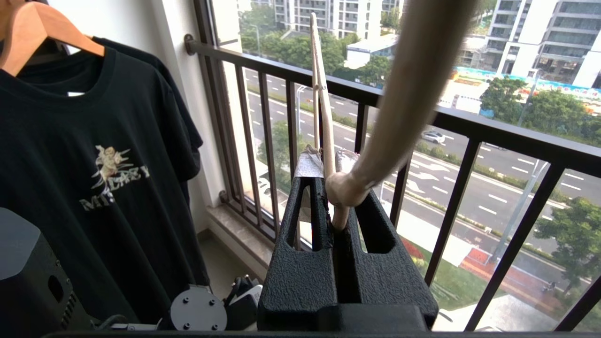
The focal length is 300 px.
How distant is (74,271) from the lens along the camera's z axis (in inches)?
21.08

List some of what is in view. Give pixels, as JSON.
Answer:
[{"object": "hanger", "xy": [324, 108]}]
